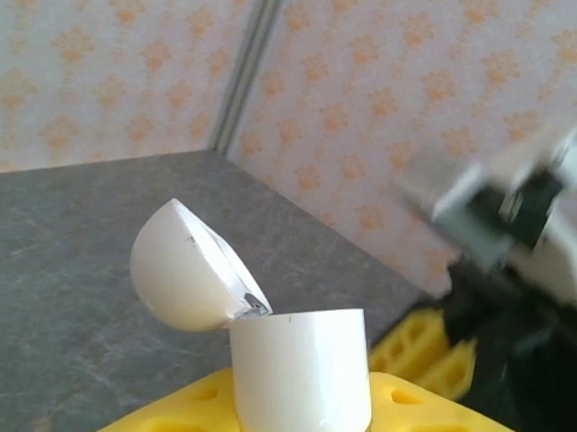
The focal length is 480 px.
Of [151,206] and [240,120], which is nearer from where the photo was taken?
[151,206]

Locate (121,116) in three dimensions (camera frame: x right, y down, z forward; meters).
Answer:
(-0.258, -0.154, 0.755)

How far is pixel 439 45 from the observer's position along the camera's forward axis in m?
0.73

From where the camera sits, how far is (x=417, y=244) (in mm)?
809

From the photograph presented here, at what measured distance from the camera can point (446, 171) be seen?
170 mm

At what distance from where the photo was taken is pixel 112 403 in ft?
1.28

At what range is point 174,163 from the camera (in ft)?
2.69

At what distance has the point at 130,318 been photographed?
18.80 inches

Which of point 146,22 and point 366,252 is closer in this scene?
point 146,22

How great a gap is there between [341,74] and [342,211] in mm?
239

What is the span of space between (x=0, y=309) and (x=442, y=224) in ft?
1.36

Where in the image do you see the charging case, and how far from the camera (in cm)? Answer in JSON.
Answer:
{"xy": [299, 400], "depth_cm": 6.5}

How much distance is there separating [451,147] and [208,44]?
17.22 inches

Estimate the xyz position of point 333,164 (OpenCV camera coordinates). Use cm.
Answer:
(8.2, -9.2, 86.5)

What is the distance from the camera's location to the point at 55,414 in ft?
1.20

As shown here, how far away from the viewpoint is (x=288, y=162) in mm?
915

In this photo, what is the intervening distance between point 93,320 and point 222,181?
1.335 ft

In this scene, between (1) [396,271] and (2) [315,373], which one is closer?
(2) [315,373]
